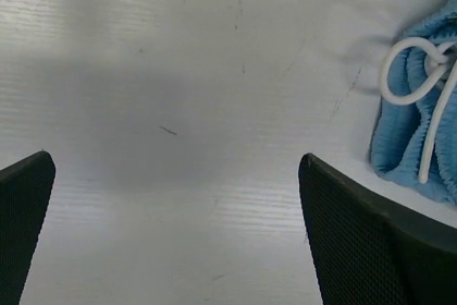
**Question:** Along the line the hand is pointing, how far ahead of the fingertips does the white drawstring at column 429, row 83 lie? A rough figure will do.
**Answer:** About 12 centimetres along the axis.

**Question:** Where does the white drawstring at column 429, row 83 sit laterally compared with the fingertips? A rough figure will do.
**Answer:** Something like 17 centimetres right.

